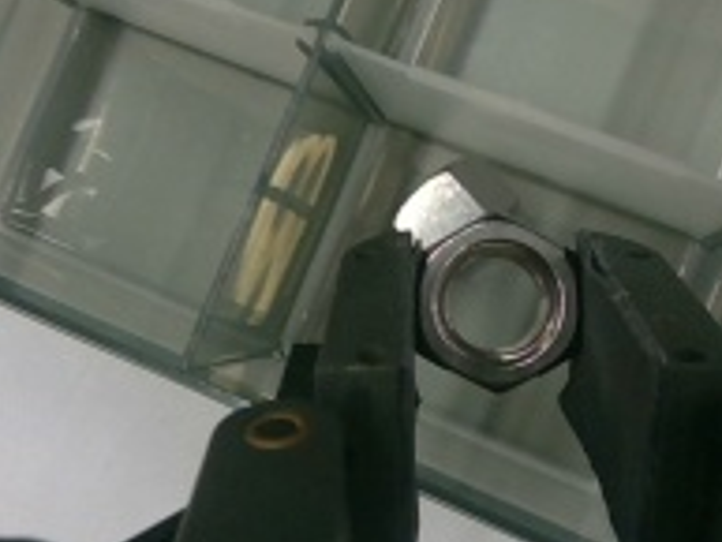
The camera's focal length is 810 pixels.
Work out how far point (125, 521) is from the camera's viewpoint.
roughly 6.2 inches
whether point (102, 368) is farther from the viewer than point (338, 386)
yes
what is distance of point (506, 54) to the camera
roughly 5.6 inches
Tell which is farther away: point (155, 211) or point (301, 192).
point (155, 211)
